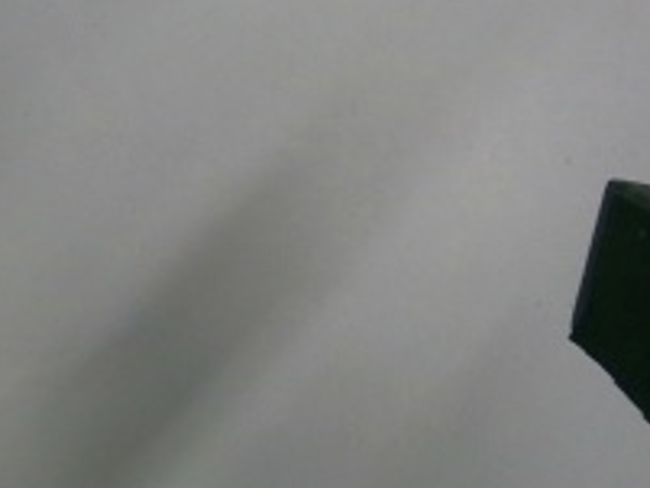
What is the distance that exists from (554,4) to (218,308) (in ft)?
0.34

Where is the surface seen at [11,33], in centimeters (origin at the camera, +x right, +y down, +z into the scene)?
(-6.9, -4.6, 14.5)

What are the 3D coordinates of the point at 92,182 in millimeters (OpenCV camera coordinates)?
(-52, -14, 152)

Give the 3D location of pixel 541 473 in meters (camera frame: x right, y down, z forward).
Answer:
(0.052, 0.056, 0.182)

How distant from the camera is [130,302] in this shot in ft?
0.51

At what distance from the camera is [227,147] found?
6.24 inches

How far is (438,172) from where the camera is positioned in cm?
17.0

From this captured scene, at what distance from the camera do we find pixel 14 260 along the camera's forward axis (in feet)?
0.49

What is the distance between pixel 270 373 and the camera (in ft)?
0.54

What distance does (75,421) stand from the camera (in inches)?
6.12

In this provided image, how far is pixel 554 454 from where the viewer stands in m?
0.18

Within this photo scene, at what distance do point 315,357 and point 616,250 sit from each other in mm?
86

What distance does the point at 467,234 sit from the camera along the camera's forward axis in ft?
0.57

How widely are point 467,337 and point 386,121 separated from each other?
55mm

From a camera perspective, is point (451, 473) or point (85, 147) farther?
point (451, 473)

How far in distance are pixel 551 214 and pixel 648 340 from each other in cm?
9.1

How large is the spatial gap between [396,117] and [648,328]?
0.09 m

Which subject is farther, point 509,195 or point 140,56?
point 509,195

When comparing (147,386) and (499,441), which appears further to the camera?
(499,441)

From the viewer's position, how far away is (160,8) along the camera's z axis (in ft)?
0.50

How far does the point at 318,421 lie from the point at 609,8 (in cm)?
11.8
